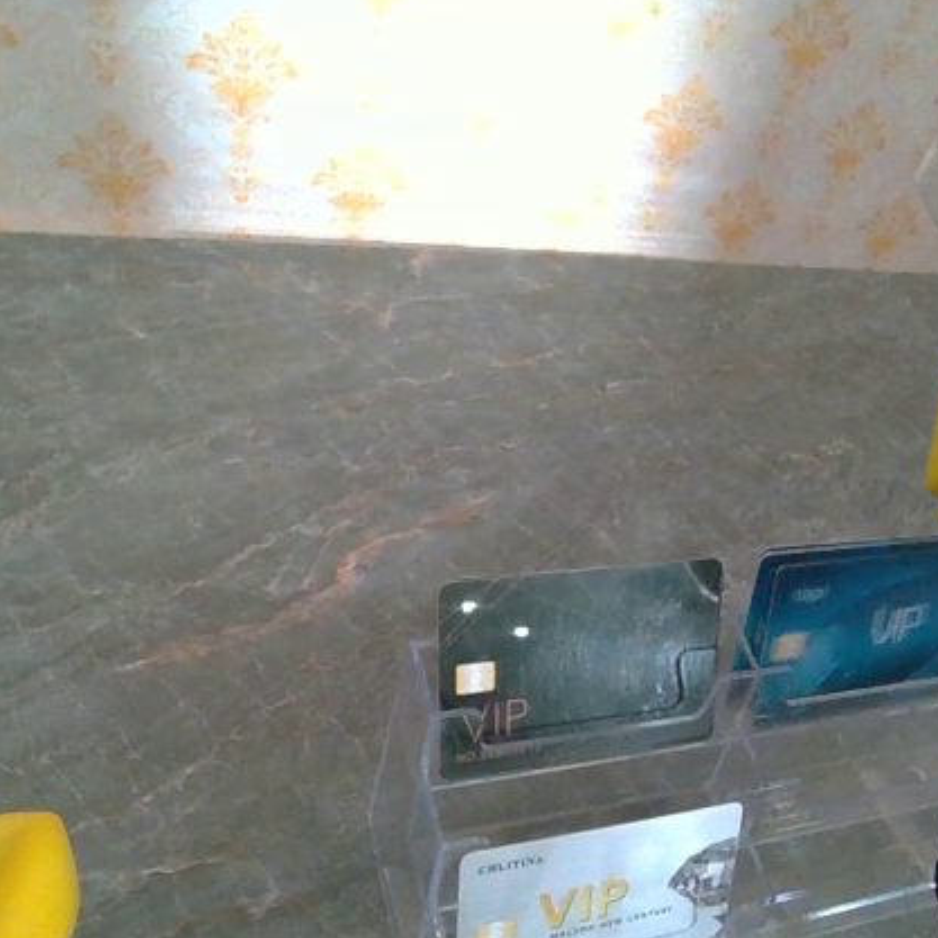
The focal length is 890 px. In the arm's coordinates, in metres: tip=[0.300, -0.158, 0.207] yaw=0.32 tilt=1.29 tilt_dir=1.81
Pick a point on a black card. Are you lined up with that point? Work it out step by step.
Black card: pixel (579, 655)
Where the gripper would land if it went straight down: below the image
Gap right in the image ≈ 0.046 m
Gap up in the image ≈ 0.111 m
Image right, in the arm's axes = (cos(yaw), sin(yaw)) = (cos(0.32), sin(0.32)) = (0.949, 0.315)
Image up, in the arm's axes = (-sin(yaw), cos(yaw)) = (-0.315, 0.949)
Move = gap right × image right + gap up × image up = 0.046 × (0.949, 0.315) + 0.111 × (-0.315, 0.949) = (0.009, 0.120) m
Goal = tip + move = (0.300, -0.158) + (0.009, 0.120) = (0.309, -0.038) m
Distance to move = √(0.009² + 0.120²) = 0.120 m
Lined up (within 0.02 m)? 0.120 ≥ 0.02, so no
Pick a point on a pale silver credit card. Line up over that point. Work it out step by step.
Pale silver credit card: pixel (594, 909)
Where the gripper would land if it went straight down: below the image
Gap right in the image ≈ 0.062 m
Gap up in the image ≈ 0.063 m
Image right, in the arm's axes = (cos(yaw), sin(yaw)) = (cos(0.32), sin(0.32)) = (0.949, 0.315)
Image up, in the arm's axes = (-sin(yaw), cos(yaw)) = (-0.315, 0.949)
Move = gap right × image right + gap up × image up = 0.062 × (0.949, 0.315) + 0.063 × (-0.315, 0.949) = (0.039, 0.079) m
Goal = tip + move = (0.300, -0.158) + (0.039, 0.079) = (0.339, -0.079) m
Distance to move = √(0.039² + 0.079²) = 0.088 m
Lined up to begin with (within 0.02 m)? 0.088 ≥ 0.02, so no
